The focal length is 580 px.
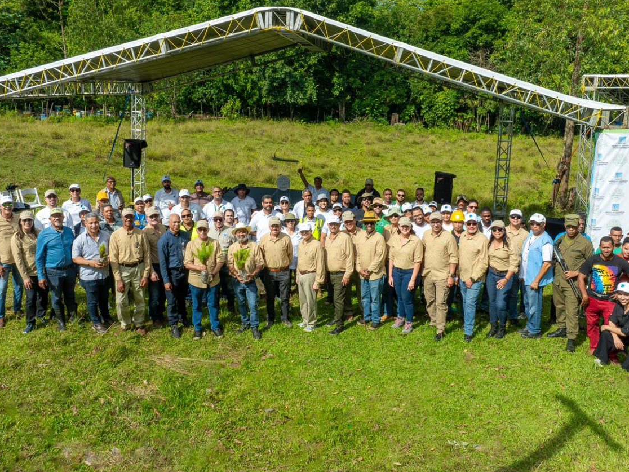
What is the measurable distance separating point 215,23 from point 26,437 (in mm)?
8135

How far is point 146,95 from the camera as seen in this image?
1653 cm

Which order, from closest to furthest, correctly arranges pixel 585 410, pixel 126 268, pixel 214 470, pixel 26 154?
pixel 214 470, pixel 585 410, pixel 126 268, pixel 26 154

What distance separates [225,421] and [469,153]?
23.4m

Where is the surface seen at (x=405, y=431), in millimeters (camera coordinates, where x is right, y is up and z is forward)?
(1004, -2162, 6453)

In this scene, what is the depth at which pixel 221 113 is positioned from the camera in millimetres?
38486

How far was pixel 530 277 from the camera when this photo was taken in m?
8.52

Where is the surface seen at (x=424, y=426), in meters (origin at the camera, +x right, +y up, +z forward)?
(1.23, -2.14, 6.55)

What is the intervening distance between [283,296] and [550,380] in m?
3.92

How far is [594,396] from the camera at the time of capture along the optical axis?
711cm

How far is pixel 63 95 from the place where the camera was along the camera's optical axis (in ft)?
44.3

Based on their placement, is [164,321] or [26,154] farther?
[26,154]

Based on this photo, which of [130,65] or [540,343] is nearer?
[540,343]

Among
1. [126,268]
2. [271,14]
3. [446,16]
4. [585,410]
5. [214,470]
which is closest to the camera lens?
[214,470]

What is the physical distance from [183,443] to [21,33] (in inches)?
1684

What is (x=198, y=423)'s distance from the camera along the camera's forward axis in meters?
6.51

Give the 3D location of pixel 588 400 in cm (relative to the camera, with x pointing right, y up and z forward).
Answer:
(327, -196, 703)

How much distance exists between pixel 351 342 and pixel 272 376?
1.57 metres

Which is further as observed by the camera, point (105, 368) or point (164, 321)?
point (164, 321)

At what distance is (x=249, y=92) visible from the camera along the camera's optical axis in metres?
39.3

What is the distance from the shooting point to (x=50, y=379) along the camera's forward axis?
7225 millimetres

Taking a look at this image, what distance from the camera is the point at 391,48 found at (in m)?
11.7

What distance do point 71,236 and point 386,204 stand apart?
216 inches
